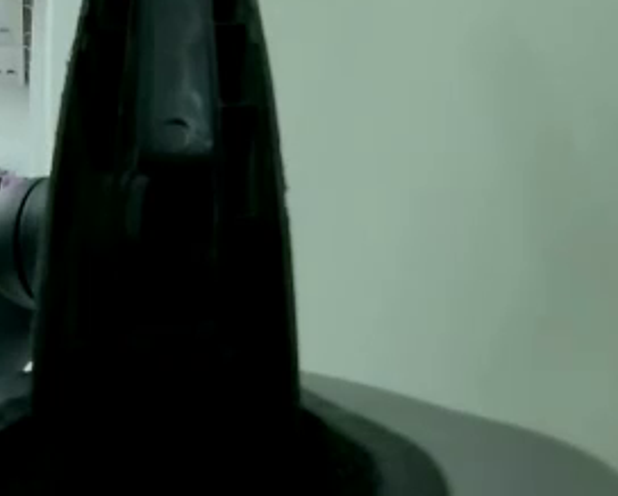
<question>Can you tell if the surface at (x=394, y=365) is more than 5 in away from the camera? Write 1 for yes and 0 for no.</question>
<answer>1</answer>
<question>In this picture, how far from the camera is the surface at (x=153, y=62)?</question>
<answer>0.086 m</answer>
